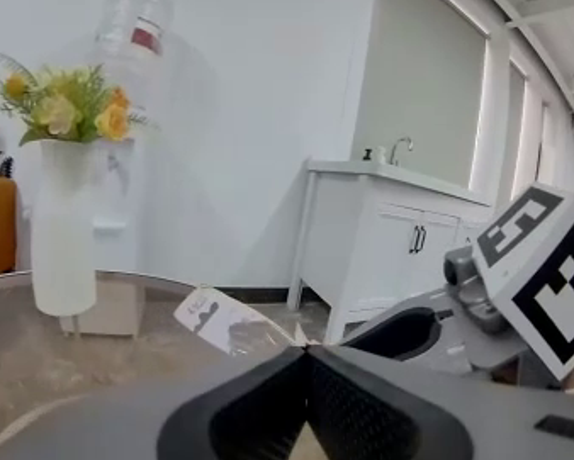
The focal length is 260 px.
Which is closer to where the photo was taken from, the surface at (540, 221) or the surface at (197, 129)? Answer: the surface at (540, 221)
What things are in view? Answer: Vase of flowers, table, white cabinet, faucet, gripper, black-and-white markers, clear packet
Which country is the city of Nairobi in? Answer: Nairobi is in Kenya.
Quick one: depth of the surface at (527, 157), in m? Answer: 2.32 m
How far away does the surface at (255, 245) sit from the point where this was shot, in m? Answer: 1.32 m
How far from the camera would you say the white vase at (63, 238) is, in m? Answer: 0.29 m
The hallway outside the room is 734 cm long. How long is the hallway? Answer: The hallway is 734 cm long.
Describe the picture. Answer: A gripper with dark fingers points over a round table holding a white vase of yellow and orange flowers, with a white sink cabinet against the wall behind.
